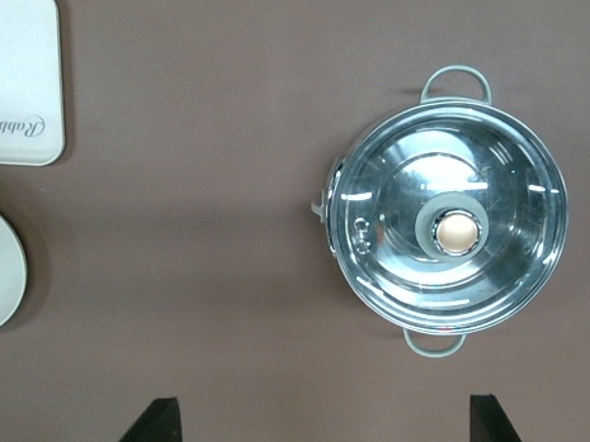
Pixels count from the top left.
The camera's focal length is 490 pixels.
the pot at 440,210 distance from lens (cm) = 45.5
